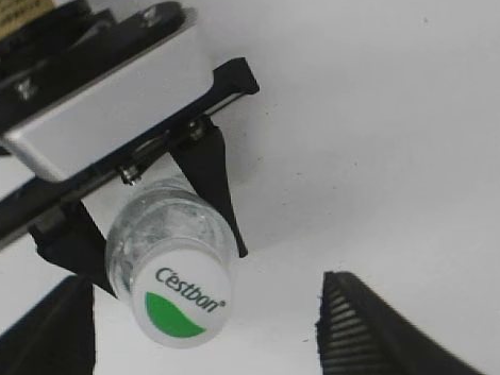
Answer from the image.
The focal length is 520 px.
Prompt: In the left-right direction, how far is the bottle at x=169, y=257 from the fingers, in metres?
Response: 0.012 metres to the left

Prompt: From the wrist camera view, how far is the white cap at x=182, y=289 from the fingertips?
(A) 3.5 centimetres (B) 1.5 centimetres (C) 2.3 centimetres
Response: A

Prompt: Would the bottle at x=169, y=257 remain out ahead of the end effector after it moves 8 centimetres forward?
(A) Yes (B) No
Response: B

